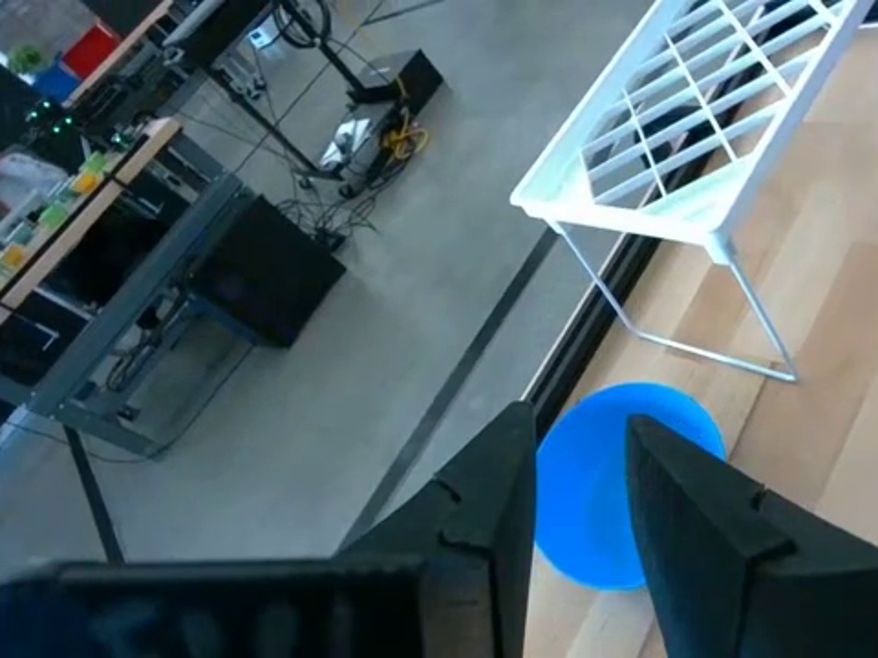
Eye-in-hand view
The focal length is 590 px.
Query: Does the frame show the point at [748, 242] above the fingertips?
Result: yes
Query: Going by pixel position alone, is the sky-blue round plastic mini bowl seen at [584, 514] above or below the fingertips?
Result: below
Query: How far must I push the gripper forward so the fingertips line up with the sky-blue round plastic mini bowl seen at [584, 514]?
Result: 21.6cm
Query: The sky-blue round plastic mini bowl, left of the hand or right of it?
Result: right
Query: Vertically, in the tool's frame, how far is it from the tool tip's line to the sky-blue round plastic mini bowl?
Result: down: 17.9cm
